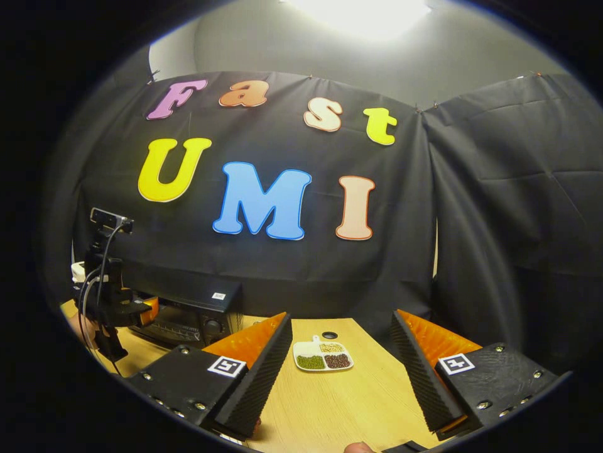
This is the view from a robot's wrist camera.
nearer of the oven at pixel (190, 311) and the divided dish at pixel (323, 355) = The oven
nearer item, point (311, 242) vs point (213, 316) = Point (213, 316)
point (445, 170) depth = 73 cm
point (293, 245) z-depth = 74 cm
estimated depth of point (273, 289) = 72 cm
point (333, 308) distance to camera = 74 cm
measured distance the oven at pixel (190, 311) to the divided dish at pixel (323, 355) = 36 cm
